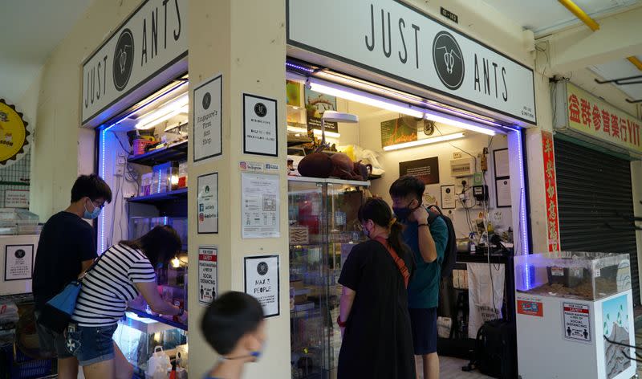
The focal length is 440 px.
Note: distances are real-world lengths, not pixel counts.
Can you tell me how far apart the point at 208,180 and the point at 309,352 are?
71.3 inches

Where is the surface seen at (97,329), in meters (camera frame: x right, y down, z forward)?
(-1.32, 0.83, 2.58)

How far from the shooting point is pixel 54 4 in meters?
4.35

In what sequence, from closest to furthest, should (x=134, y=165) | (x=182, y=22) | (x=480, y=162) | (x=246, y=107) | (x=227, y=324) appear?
(x=227, y=324) → (x=246, y=107) → (x=182, y=22) → (x=134, y=165) → (x=480, y=162)

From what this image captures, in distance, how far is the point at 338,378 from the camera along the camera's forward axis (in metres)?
2.54

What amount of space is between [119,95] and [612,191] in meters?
7.58

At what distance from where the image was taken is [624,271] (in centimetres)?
429

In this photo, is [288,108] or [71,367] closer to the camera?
[71,367]

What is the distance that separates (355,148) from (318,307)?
372cm

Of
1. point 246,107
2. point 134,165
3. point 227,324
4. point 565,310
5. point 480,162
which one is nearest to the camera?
point 227,324

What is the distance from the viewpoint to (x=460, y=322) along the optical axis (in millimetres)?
5125

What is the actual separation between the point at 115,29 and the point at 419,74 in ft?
8.46

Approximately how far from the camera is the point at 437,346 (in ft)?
16.9

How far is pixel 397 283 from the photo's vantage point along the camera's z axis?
252cm

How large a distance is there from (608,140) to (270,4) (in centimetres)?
606

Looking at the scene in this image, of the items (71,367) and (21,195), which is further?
(21,195)

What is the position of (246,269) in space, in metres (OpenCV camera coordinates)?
(-0.36, 0.39, 2.14)

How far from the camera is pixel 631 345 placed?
162 inches

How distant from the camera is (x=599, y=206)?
6.68 meters

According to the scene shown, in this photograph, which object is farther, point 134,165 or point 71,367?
point 134,165

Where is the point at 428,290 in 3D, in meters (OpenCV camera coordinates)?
(0.76, 0.72, 3.12)

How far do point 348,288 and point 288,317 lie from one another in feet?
1.32

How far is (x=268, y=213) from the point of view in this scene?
227 cm
